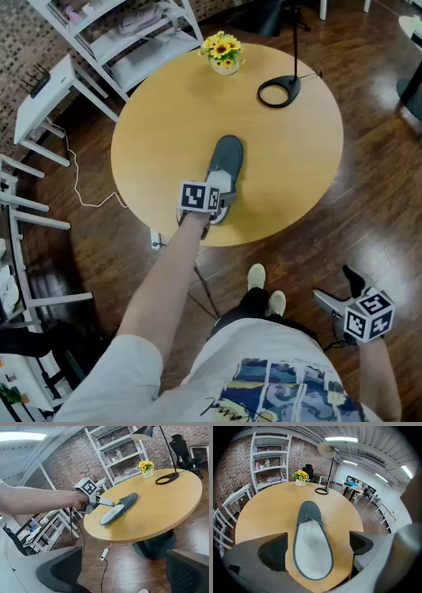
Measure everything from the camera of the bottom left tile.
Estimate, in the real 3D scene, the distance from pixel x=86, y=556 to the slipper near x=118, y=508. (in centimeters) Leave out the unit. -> 141
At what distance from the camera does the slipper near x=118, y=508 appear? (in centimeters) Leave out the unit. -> 56
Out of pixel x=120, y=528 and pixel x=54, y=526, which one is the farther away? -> pixel x=54, y=526
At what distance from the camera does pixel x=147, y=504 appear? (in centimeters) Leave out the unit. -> 51
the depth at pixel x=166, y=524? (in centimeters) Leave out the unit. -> 31
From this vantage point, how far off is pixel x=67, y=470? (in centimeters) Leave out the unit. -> 301
